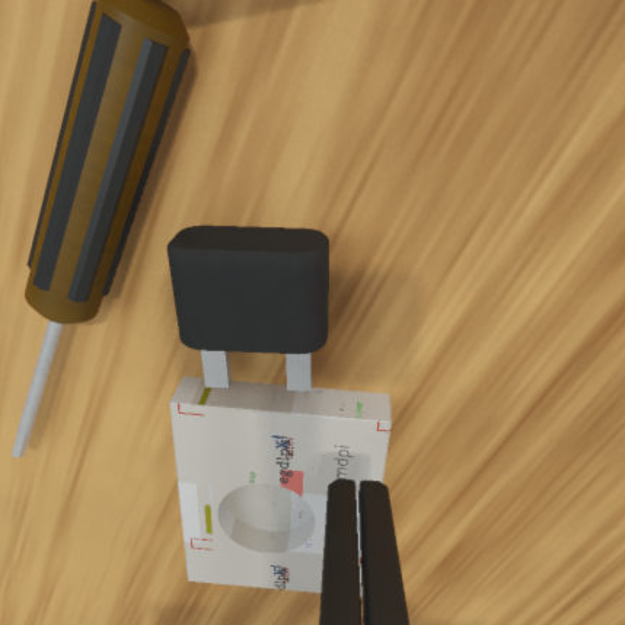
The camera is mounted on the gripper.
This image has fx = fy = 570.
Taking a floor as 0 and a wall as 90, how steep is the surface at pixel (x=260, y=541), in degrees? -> 90
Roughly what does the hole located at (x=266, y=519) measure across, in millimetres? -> 30
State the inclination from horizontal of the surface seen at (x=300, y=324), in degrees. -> 8
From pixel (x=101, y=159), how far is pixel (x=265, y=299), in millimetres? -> 44
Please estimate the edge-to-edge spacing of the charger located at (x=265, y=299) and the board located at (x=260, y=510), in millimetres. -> 5
